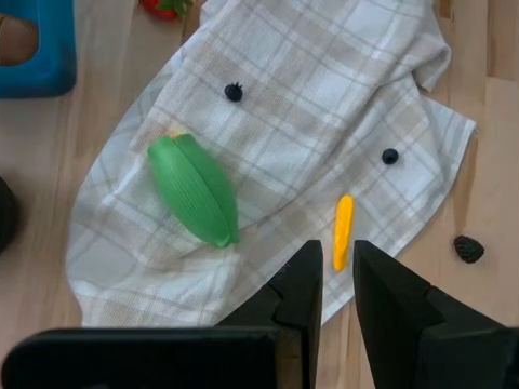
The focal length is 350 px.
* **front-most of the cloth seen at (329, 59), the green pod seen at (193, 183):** The green pod.
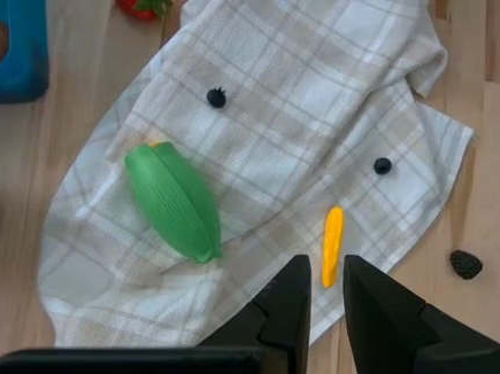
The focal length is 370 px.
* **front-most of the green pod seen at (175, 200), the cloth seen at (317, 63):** The green pod.
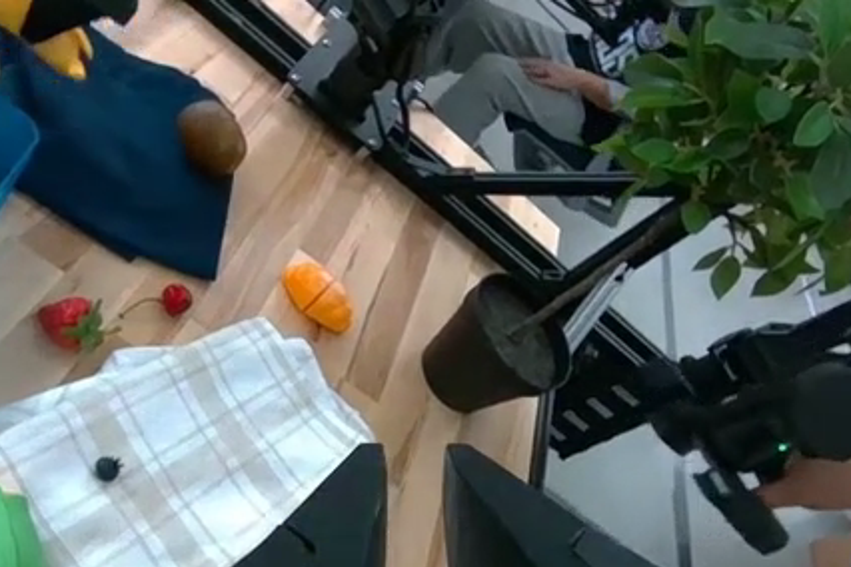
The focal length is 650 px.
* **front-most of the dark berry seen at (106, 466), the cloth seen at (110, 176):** The dark berry.
